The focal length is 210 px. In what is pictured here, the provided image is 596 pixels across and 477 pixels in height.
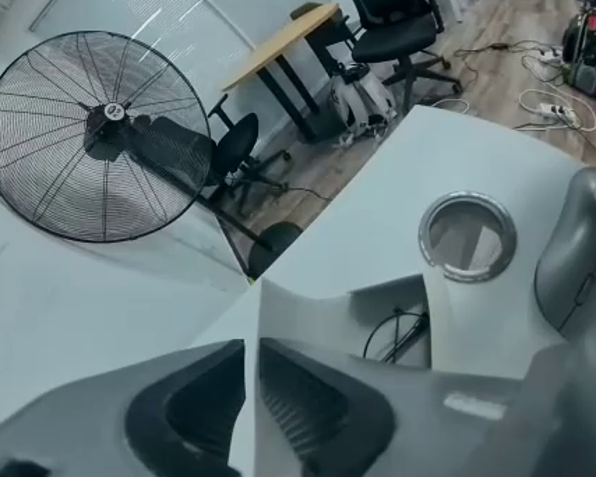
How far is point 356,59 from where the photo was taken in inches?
41.43

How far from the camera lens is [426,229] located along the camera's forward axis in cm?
14.6

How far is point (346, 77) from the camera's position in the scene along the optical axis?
40.80 inches

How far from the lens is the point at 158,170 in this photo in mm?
642

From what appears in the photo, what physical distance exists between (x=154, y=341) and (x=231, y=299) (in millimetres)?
458

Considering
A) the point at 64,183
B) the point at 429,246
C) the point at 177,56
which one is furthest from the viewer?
the point at 177,56

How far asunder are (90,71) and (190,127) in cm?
42.2

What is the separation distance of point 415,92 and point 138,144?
1697 millimetres

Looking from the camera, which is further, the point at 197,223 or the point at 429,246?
the point at 197,223

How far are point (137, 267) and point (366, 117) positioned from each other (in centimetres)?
139.5

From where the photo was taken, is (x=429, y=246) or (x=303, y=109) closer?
(x=429, y=246)

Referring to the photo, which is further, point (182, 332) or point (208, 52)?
point (208, 52)

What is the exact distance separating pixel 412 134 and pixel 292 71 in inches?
69.58

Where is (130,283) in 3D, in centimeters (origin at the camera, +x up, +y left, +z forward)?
(-12.4, 43.6, 43.7)

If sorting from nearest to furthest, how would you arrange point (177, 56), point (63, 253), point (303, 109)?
point (63, 253), point (177, 56), point (303, 109)

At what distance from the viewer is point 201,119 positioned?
714 mm

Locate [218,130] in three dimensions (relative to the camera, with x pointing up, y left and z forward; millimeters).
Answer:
(939, 640, 1593)

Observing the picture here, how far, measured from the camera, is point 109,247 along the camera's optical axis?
0.45 metres

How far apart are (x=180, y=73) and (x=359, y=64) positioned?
38.91 inches

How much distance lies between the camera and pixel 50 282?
235 mm

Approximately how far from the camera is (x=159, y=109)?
1.915ft

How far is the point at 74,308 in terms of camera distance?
255 millimetres

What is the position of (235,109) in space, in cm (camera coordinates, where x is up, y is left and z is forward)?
(115.6, 50.5, 164.0)
